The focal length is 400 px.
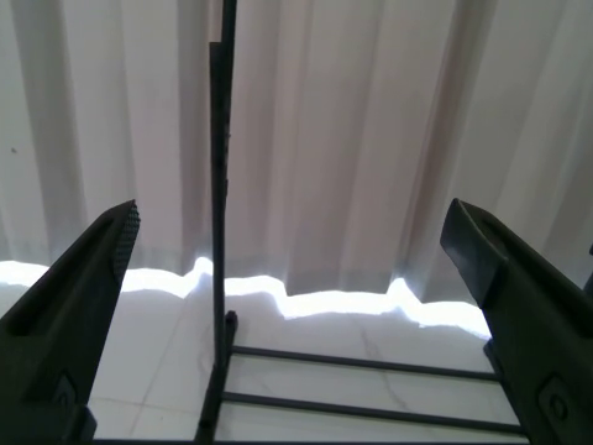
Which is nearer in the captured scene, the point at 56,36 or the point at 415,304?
the point at 56,36

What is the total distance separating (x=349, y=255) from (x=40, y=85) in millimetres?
973

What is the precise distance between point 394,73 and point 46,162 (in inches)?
38.06

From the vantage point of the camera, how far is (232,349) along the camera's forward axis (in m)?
1.013

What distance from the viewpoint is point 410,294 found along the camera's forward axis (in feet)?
4.189

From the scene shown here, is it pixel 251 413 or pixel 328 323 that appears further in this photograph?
pixel 328 323

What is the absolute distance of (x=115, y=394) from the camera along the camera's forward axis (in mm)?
865

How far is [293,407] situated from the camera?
2.954 ft

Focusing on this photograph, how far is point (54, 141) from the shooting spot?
42.13 inches

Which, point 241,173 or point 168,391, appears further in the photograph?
point 241,173

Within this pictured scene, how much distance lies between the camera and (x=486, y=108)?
3.334 feet

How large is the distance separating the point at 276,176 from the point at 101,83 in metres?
0.524

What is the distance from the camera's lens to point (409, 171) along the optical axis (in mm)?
1108

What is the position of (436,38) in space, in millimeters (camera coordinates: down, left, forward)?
(-420, -317, 953)

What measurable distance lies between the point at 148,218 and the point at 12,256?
18.71 inches

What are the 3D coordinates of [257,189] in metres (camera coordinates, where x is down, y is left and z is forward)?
(-0.096, 0.117, 1.185)

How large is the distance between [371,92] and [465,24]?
246mm

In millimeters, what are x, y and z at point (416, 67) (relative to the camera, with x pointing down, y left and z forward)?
(-368, -282, 986)

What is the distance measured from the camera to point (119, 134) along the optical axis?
1.069 metres

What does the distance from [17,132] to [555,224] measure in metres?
1.491

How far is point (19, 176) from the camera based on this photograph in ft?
3.585
